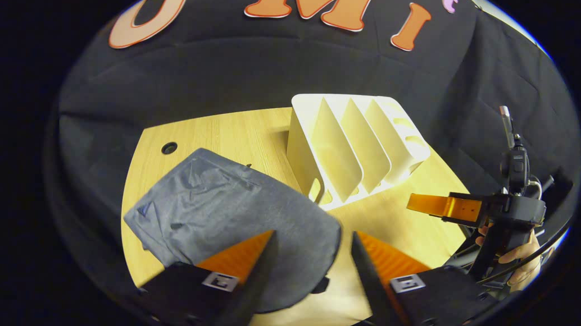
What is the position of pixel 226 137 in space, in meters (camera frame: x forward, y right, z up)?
(0.534, -0.203, 0.091)

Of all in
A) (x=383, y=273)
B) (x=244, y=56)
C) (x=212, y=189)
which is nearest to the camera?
(x=383, y=273)

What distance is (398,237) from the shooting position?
0.364 meters

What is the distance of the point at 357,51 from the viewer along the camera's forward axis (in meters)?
0.476

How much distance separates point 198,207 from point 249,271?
0.292m

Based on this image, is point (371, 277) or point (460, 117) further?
point (460, 117)

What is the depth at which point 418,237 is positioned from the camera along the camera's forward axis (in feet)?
1.194

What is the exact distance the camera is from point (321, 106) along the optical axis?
1.430 ft

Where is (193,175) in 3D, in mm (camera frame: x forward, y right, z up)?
(379, -231, -34)

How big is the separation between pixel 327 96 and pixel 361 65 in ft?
0.975

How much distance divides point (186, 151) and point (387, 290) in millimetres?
564

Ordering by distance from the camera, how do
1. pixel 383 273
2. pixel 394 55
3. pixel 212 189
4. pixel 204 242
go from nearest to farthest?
pixel 383 273 → pixel 204 242 → pixel 212 189 → pixel 394 55

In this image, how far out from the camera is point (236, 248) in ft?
0.396

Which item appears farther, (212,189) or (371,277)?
(212,189)

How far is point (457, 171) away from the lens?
2.588 ft

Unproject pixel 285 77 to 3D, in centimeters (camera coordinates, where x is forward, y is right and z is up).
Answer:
(53.2, -2.5, 32.1)

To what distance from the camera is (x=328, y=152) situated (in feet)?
1.463

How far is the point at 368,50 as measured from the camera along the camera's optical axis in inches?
18.64

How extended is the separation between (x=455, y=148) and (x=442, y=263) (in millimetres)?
885

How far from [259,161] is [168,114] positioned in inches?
15.49

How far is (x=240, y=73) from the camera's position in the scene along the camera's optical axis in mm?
473

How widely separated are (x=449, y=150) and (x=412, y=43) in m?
0.821

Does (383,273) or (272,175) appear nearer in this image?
(383,273)
